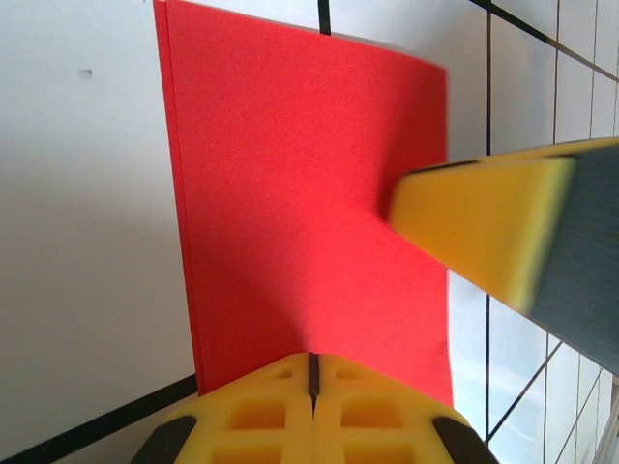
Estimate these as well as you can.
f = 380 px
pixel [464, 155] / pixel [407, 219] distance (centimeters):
5.0
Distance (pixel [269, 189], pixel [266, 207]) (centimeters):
0.4
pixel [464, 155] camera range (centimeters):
13.3
